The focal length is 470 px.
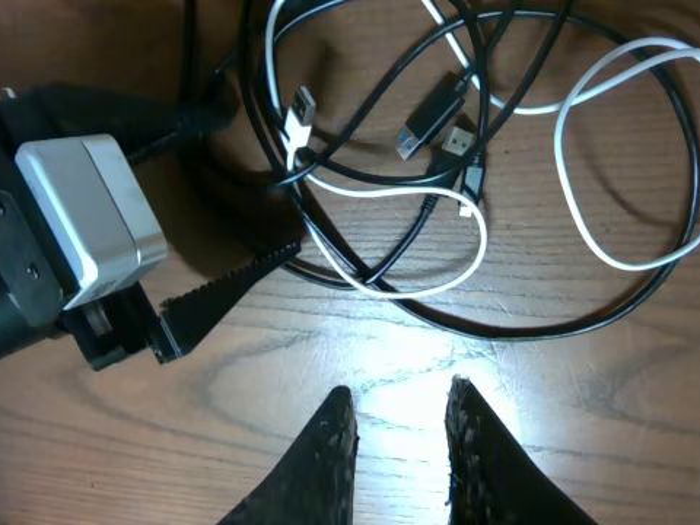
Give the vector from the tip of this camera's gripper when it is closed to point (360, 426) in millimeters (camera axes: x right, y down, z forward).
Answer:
(-1, 63, 186)

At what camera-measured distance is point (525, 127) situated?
0.21 metres

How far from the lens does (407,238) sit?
24.1cm

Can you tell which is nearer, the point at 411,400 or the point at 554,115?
the point at 554,115

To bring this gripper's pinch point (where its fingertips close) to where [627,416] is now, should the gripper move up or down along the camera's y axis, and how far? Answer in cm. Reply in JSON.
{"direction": "down", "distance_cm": 4.6}

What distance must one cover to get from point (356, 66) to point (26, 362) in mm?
296

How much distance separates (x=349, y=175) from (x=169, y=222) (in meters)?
0.11

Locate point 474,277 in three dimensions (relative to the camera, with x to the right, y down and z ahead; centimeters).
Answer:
(6.5, 0.8, 24.0)

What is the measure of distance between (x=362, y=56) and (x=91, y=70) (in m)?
0.15

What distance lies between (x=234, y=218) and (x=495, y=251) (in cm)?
14.3

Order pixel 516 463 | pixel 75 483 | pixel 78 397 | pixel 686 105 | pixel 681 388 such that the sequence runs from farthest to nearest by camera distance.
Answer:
pixel 75 483 → pixel 78 397 → pixel 681 388 → pixel 686 105 → pixel 516 463

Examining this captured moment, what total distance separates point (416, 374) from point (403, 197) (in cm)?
9.8

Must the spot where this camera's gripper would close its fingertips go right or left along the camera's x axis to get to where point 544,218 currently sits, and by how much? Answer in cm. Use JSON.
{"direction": "right", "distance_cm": 8.7}

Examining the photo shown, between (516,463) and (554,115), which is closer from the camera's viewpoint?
(516,463)

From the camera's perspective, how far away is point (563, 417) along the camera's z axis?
0.24 meters

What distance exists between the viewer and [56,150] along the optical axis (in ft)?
0.46

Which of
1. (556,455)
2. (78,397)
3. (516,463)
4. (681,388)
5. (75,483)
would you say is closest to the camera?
(516,463)

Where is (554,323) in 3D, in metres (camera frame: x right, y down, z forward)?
(0.105, 0.031, 0.234)

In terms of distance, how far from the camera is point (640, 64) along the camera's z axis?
19.1 cm

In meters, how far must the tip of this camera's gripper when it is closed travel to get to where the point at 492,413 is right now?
0.02

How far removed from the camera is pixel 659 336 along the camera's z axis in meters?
0.22

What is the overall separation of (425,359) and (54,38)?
10.53 inches

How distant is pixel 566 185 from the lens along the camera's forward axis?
21.3 centimetres

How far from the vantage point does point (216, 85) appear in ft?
0.82

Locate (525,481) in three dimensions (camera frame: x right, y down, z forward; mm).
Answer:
(23, 29, 60)

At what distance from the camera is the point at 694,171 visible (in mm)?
197
